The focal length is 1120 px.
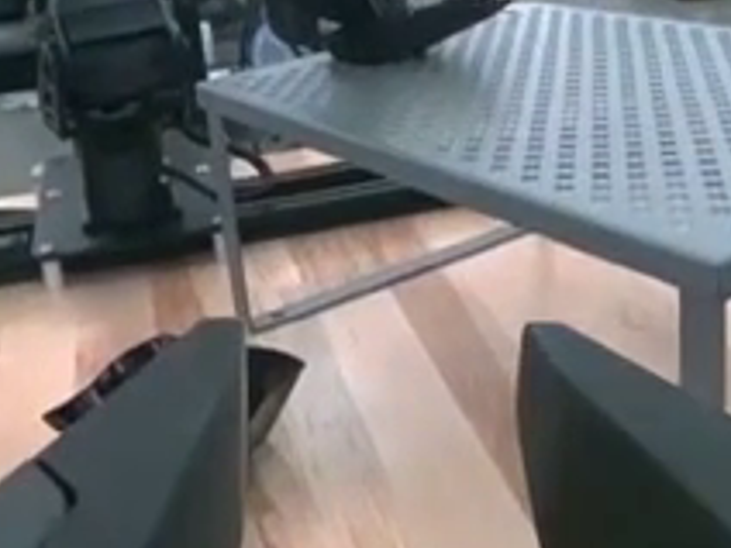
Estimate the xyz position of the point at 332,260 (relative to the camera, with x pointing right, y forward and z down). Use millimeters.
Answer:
(-21, 676, -9)

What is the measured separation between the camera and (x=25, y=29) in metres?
1.142

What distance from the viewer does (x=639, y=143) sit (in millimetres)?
401

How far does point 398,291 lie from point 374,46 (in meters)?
0.152

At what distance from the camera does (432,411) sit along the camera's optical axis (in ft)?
1.671

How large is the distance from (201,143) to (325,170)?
0.093 meters

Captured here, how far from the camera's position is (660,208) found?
34.1 centimetres

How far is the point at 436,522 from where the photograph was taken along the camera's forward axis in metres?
0.436

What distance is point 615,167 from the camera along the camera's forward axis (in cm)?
38.1

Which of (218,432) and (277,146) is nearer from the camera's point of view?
(218,432)

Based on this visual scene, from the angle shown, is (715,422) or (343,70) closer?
(715,422)

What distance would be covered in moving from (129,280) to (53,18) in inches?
6.50

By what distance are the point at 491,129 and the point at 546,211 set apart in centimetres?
8.8

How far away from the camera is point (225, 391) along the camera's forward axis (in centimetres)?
8.9

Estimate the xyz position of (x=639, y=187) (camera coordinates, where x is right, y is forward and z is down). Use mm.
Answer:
(87, 362, -28)

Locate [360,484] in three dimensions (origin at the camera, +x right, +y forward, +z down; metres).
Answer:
(-0.003, 0.464, 0.085)

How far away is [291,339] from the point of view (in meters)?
0.585

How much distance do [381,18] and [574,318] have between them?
0.593 ft

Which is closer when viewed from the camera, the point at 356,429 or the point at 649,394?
the point at 649,394

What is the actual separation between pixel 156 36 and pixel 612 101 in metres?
0.317

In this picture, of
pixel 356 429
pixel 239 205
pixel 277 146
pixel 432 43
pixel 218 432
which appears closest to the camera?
pixel 218 432

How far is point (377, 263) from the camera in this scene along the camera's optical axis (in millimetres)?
671

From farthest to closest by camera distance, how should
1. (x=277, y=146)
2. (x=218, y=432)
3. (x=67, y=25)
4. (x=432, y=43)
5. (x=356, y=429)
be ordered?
(x=277, y=146) → (x=67, y=25) → (x=432, y=43) → (x=356, y=429) → (x=218, y=432)
